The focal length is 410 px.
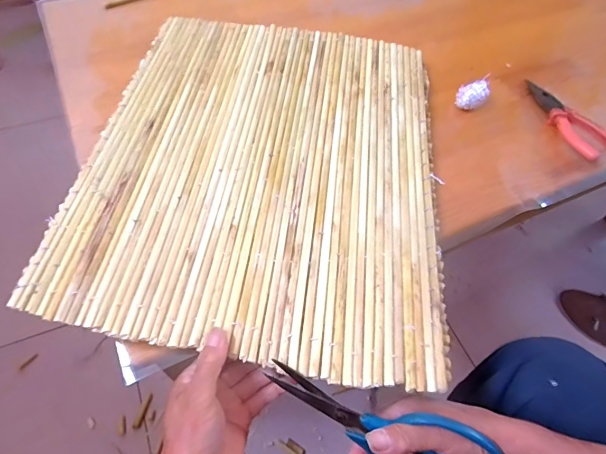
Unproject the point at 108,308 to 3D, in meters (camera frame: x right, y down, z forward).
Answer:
(-0.163, 0.068, 0.343)

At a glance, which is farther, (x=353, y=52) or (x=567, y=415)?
(x=353, y=52)

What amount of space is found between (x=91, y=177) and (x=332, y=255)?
253 millimetres

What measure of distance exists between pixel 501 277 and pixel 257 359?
69.2cm

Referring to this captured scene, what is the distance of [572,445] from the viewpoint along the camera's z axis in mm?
300

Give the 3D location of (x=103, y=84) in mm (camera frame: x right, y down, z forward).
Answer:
(-246, -176, 502)

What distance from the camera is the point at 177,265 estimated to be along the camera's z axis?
370 mm

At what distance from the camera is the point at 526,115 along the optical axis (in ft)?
1.709

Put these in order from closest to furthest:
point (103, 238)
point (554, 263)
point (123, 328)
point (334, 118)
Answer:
point (123, 328)
point (103, 238)
point (334, 118)
point (554, 263)

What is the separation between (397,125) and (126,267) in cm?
33.1

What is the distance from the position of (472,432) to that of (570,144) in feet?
1.208

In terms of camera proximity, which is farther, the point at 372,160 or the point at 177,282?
the point at 372,160

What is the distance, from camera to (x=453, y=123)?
1.720 feet

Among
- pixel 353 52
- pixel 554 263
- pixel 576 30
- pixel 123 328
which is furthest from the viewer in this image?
pixel 554 263

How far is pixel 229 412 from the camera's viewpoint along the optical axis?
0.338 metres

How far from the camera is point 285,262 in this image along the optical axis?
0.380 m

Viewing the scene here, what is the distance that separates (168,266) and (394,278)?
8.11 inches

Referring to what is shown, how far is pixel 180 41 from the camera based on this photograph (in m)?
0.531

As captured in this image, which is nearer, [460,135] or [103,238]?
[103,238]

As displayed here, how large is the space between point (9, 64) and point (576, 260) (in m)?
1.476

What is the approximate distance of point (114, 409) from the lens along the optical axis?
711mm

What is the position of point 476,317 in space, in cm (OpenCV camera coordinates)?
(34.7, 18.1, 82.4)

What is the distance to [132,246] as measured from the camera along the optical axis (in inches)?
14.76
